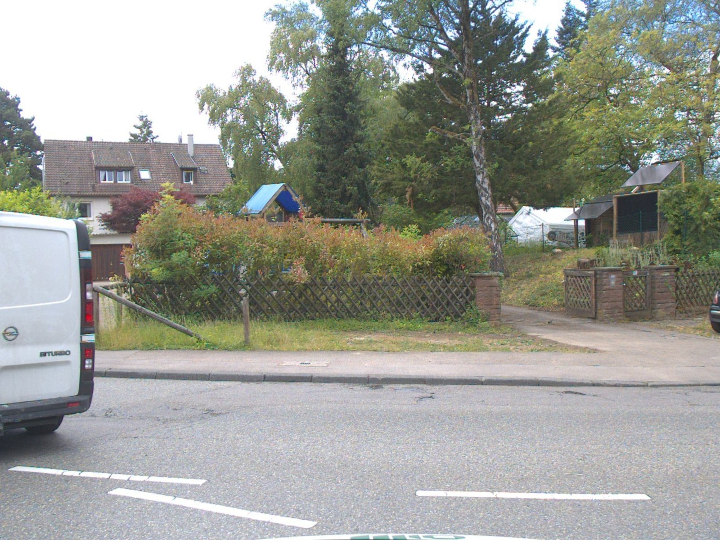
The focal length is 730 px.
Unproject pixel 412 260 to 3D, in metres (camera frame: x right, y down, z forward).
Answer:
(1.17, -0.20, 16.08)

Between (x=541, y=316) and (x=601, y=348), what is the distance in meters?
5.31

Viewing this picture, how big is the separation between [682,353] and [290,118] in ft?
105

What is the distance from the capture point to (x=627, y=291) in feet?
57.4

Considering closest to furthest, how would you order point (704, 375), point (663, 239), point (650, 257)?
point (704, 375) → point (650, 257) → point (663, 239)

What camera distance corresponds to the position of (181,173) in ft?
198

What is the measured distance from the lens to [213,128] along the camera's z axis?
42.3 metres

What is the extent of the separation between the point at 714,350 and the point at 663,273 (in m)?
5.36

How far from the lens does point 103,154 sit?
6190 centimetres

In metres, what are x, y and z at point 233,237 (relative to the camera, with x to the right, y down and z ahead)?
(-2.60, -0.63, 15.00)

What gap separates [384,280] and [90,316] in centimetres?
1013

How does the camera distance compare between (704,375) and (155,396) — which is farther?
(704,375)

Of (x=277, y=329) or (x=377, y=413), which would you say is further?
(x=277, y=329)

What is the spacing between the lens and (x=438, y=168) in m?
27.3

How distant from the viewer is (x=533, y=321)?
17170mm

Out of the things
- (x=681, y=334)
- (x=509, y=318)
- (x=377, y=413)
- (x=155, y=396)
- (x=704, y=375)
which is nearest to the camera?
(x=377, y=413)

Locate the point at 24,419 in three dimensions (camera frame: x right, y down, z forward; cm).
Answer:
(-256, 109, 559)

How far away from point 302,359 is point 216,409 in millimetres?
3366

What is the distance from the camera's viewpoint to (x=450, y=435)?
22.0 feet

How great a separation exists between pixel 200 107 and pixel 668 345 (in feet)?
106

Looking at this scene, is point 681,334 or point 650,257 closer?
point 681,334

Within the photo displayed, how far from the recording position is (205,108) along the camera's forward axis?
134 feet

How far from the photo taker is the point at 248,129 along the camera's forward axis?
4128 cm
